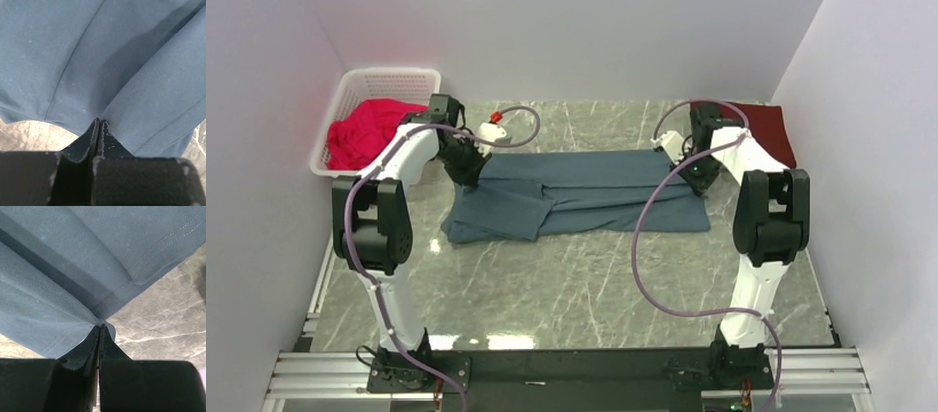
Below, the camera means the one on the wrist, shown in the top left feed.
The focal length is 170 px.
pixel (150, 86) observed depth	16.8cm.
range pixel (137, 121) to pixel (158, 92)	3.9cm.
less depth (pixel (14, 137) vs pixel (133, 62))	Pixel (133, 62).
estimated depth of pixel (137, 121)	18.5cm.
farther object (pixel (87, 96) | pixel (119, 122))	Pixel (87, 96).
